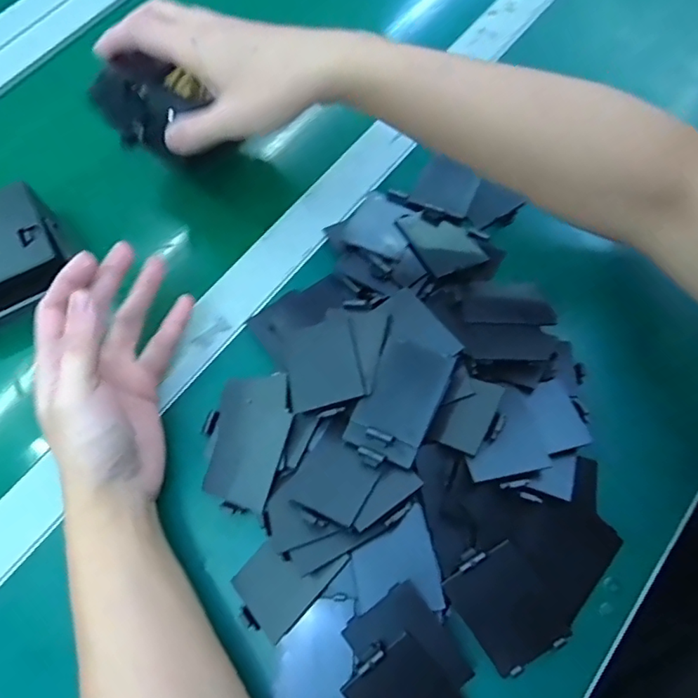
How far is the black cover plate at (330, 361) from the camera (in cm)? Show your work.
Endpoints: (328, 311), (348, 401)
Physical size ≈ 5.9 cm
Size in the image = √((348 − 328)² + (401 − 311)²) = 92 px
Focal length ≈ 520 px
Depth = focal length × physical size ÷ size in the image = 520 × 5.9 ÷ 92 = 33.3 cm
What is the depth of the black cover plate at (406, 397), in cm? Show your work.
Endpoints: (424, 348), (374, 455)
Physical size ≈ 7.1 cm
Size in the image = √((424 − 374)² + (455 − 348)²) = 118 px
Depth = focal length × physical size ÷ size in the image = 520 × 7.1 ÷ 118 = 31.3 cm
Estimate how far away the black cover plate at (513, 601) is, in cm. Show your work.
Endpoints: (466, 562), (535, 659)
Physical size ≈ 6.4 cm
Size in the image = √((535 − 466)² + (659 − 562)²) = 119 px
Depth = focal length × physical size ÷ size in the image = 520 × 6.4 ÷ 119 = 28.0 cm
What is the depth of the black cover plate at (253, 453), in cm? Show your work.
Endpoints: (279, 373), (236, 508)
Physical size ≈ 8.9 cm
Size in the image = √((279 − 236)² + (508 − 373)²) = 142 px
Depth = focal length × physical size ÷ size in the image = 520 × 8.9 ÷ 142 = 32.6 cm
